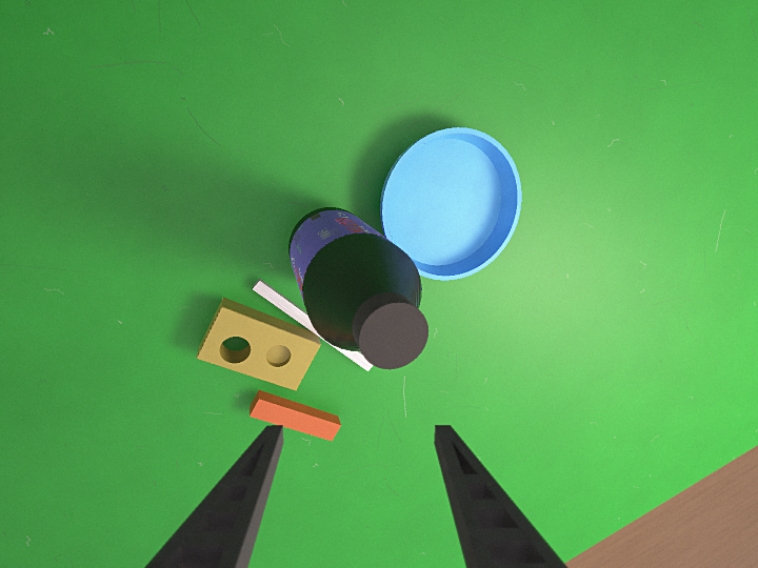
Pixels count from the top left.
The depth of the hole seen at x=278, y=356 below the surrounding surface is 0.2 inches.
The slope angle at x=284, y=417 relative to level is 0°.
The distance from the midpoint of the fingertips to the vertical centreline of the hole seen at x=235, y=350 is 2.9 inches.
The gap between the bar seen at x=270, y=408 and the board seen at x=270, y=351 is 0.7 inches.
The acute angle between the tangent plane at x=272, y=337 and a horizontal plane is 0°.
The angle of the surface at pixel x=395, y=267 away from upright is 30°.
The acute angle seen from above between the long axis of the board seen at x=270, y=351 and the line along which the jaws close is 28°.
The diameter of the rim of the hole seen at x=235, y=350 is 0.8 inches.
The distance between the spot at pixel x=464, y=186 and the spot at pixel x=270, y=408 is 9.0 inches.
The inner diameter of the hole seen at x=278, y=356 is 0.7 inches.
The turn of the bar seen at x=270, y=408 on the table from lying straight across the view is 31°.
